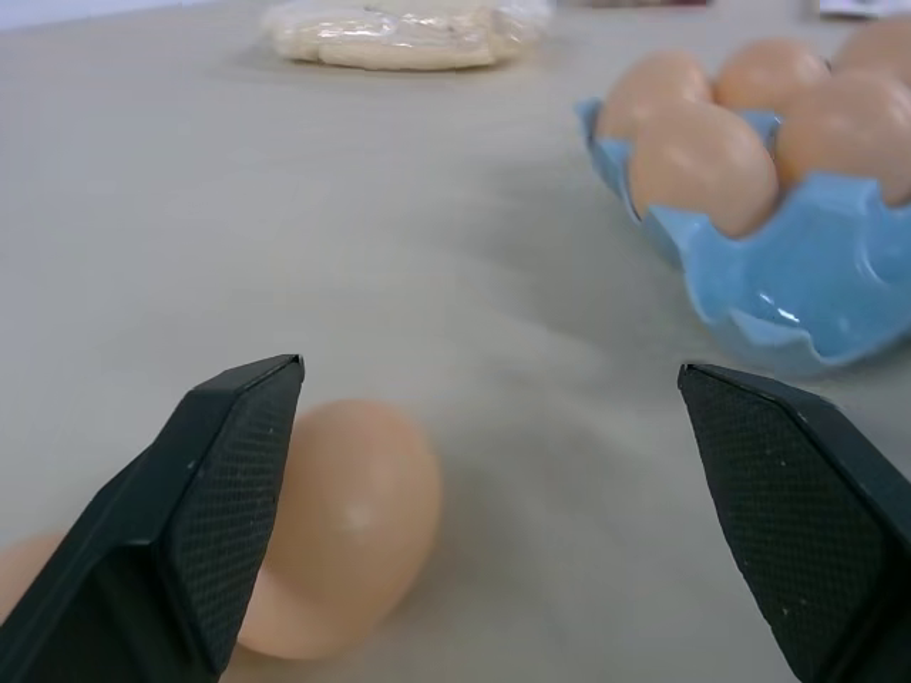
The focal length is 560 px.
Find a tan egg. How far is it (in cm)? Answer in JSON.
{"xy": [701, 160], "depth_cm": 16.0}
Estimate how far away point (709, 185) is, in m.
0.160
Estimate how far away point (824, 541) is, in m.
0.064
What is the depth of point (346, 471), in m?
0.100
